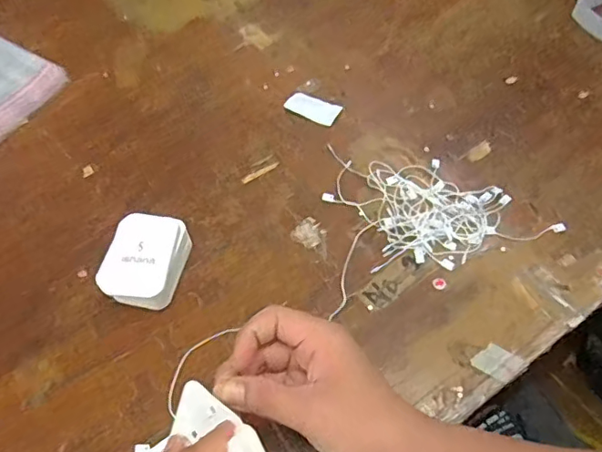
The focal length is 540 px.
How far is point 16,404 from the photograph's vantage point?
1.316 feet

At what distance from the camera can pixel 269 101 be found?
55.0cm

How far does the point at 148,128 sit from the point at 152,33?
14.6cm

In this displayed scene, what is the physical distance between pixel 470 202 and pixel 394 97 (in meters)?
0.145

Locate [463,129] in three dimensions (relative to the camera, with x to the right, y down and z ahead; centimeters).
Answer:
(15.6, -9.3, 51.9)

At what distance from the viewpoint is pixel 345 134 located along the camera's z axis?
52.5 centimetres

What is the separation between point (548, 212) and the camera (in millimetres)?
463

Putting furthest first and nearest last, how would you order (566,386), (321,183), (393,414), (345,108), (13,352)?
(566,386) → (345,108) → (321,183) → (13,352) → (393,414)

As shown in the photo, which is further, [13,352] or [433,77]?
[433,77]

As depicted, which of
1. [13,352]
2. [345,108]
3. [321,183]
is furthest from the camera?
[345,108]

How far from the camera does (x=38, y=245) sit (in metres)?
0.478

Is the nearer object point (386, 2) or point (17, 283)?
point (17, 283)

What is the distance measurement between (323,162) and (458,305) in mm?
179

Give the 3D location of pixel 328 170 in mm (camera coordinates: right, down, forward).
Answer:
(25, -51, 500)

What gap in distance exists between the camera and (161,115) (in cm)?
54.4

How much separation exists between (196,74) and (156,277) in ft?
0.843

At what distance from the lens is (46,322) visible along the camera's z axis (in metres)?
0.436

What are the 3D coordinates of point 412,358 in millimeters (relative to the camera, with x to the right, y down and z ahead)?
(83, 99, 403)

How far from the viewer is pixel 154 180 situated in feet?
1.655

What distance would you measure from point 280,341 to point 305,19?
1.386 ft

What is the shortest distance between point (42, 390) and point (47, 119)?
11.12 inches

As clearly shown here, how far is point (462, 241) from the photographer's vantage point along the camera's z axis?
45.0 centimetres

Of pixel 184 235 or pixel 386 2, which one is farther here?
pixel 386 2
